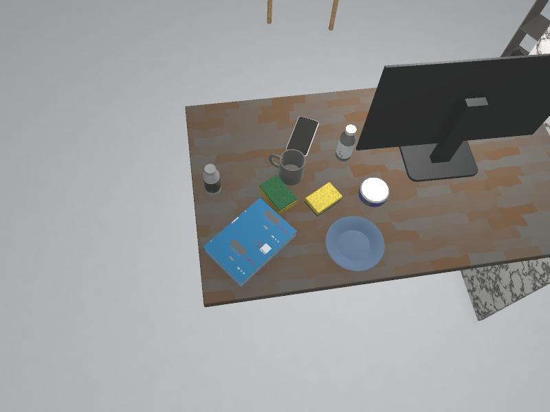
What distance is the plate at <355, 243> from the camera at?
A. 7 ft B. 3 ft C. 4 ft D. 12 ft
C
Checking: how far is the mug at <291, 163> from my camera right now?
5 ft
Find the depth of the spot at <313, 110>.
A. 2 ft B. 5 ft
B
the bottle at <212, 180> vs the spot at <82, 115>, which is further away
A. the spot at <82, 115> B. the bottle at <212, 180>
A
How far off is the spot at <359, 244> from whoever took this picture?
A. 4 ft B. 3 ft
A
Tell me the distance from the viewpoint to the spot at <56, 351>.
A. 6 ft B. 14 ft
A
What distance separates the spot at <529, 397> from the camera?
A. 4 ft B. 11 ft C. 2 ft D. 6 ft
D
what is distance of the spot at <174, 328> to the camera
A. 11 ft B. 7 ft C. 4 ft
B
